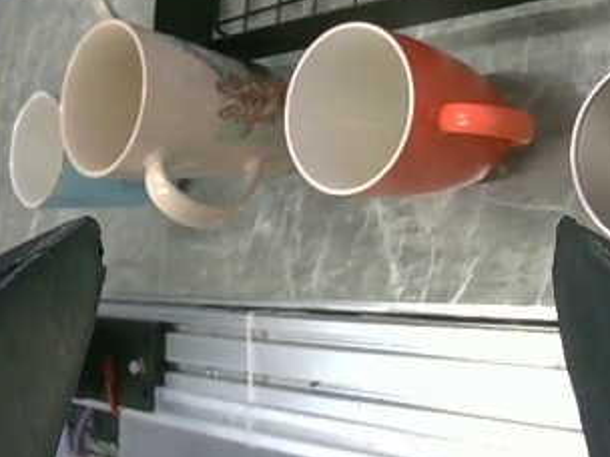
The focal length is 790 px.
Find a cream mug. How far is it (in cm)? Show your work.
Location: (163, 111)
Opposite edges: (151, 199), (201, 49)
Span in the image = √((201 − 151)² + (199 − 49)²) = 158 px
Actual span ≈ 9.5 cm
Depth = focal length × actual span ÷ span in the image = 790 × 9.5 ÷ 158 = 47.5 cm
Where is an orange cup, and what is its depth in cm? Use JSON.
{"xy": [390, 117], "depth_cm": 43.5}
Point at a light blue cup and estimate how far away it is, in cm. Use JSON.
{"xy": [47, 181], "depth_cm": 57.2}
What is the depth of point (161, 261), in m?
0.636
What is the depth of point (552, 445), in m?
0.391
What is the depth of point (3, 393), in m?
0.109
